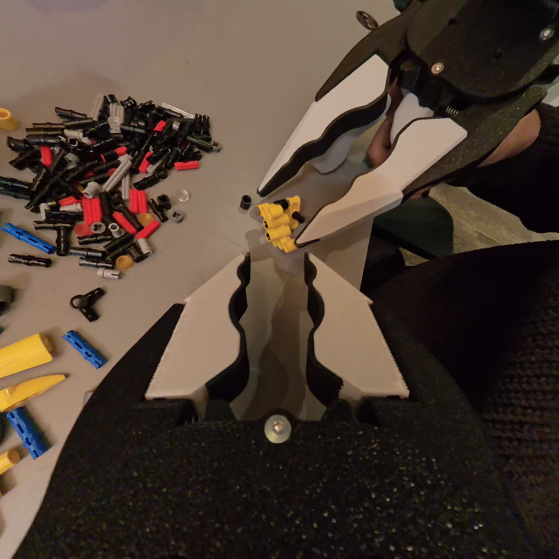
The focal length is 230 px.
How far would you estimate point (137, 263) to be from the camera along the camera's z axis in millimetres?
141

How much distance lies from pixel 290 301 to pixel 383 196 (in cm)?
8.6

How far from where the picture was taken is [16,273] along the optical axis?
122 millimetres

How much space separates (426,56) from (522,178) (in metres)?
0.16

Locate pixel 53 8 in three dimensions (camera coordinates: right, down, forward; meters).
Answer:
(-0.165, -0.197, 0.170)

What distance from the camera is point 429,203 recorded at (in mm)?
338

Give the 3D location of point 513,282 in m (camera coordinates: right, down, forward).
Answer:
(0.158, 0.002, 0.158)

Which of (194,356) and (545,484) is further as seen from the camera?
(545,484)

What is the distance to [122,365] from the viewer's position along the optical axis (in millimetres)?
70

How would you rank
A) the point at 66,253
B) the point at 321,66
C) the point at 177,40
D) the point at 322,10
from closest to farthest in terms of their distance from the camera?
1. the point at 66,253
2. the point at 177,40
3. the point at 321,66
4. the point at 322,10

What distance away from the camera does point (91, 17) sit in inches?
7.03

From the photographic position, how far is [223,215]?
16.7cm

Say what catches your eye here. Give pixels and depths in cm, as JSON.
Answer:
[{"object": "grey table", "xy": [211, 60], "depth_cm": 20.4}, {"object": "small yellow assembly", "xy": [279, 222], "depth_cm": 15.3}, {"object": "small black bush", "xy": [245, 202], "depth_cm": 17.3}]

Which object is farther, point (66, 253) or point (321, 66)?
point (321, 66)

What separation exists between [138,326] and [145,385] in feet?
0.26

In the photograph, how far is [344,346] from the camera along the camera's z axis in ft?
0.25

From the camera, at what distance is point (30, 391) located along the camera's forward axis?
4.22 inches

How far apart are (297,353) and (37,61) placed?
0.853 ft
